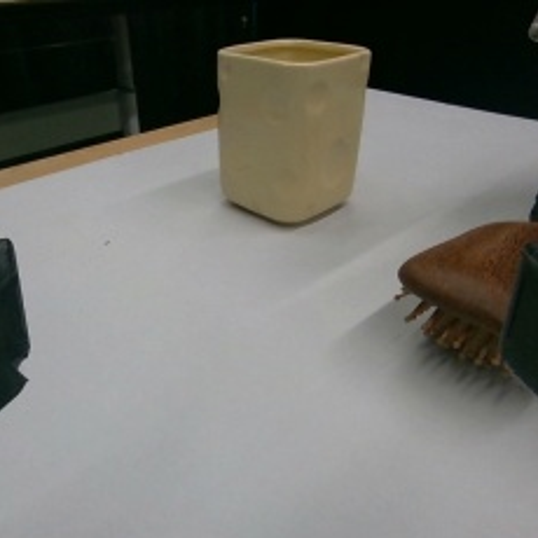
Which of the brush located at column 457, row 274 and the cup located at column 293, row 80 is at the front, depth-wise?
the brush
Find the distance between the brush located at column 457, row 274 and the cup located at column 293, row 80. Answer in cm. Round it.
15 cm
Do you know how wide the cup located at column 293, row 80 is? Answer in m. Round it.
0.10 m
